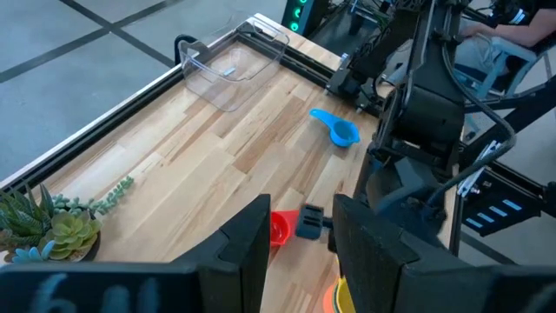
1. Which half of the picture would contain the plant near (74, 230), right or left, after a flip that keeps the top and bottom edges where they are?
right
2. If a caption for this image read 'the plant is on the right, the red cup is on the left', would the caption contain an error?
yes
